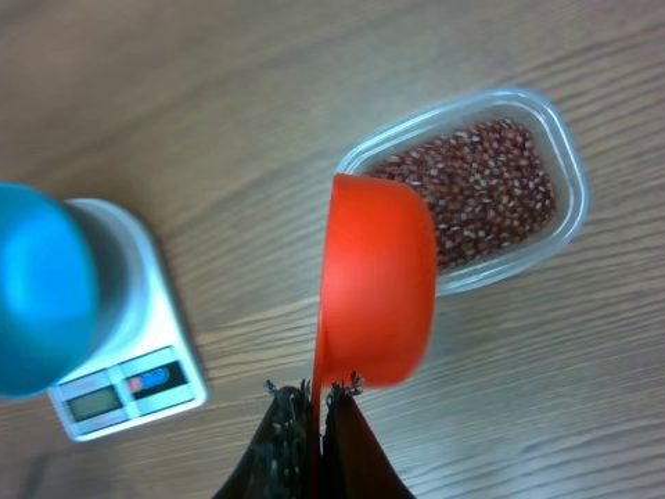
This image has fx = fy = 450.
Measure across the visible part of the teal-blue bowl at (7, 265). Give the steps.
Actual size ≈ 16.7 cm
Edge pixels: (9, 185), (9, 397)
Size in the image = 397 − 185 = 212 px
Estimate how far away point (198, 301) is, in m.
0.419
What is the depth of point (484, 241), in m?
0.316
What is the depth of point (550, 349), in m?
0.351
